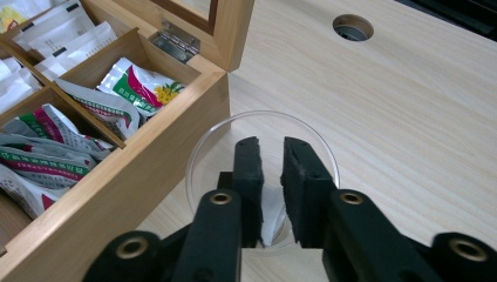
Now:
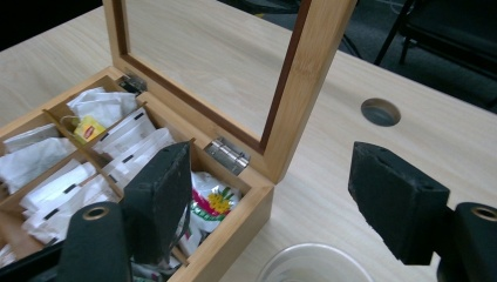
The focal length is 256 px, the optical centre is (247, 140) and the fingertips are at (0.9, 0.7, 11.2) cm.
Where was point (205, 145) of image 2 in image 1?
[150, 34]
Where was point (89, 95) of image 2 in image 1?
out of view
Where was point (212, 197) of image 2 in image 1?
[160, 91]
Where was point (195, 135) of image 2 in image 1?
[138, 25]
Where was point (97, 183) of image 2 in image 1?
[23, 79]
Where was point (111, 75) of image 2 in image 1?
out of view
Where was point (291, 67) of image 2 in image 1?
out of view
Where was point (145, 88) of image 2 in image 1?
out of view
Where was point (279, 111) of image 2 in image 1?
out of view
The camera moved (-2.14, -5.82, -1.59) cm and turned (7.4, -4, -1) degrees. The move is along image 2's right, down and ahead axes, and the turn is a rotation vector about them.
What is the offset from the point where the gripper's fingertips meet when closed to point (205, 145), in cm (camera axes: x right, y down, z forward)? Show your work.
Same point in image 1: (150, 34)
Lens distortion: small
With the camera's turn undone = (150, 34) rotated by (-7.4, 4, 1) degrees = (175, 71)
Parallax in y = 71 - 145 = -74 px
Pixels from centre = 71 - 140 = -69 px
Depth = (focal length · move down - pixels from centre · move ahead) / parallax = (256 · (-5.82) - (-69) · (-1.59)) / (-74) = (-1489.92 - 109.71) / (-74) = -1599.63 / (-74) = 21.6 cm
Right of the camera = (x - centre x) · depth / focal length = (205 - 247) · 21.6 / 256 = -3.5 cm
Down from the camera = (y - centre y) · depth / focal length = (145 - 140) · 21.6 / 256 = 0.4 cm
From the fingertips = (right, down, depth) - fingertips = (-3.5, 0.4, 21.6) - (0.9, 0.7, 11.2) = (-4.4, -0.3, 10.4) cm
If I closed now, would that point be between the fingertips? no
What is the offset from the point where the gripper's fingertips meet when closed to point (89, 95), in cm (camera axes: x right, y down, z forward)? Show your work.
Same point in image 1: out of view, so can't triangulate
Depth ≈ 25.7 cm
Right of the camera ≈ -16.1 cm
Down from the camera ≈ -4.5 cm
From the fingertips = (right, down, depth) - fingertips = (-16.1, -4.5, 25.7) - (0.9, 0.7, 11.2) = (-17.0, -5.2, 14.5) cm
If I closed now, would that point be between the fingertips? no
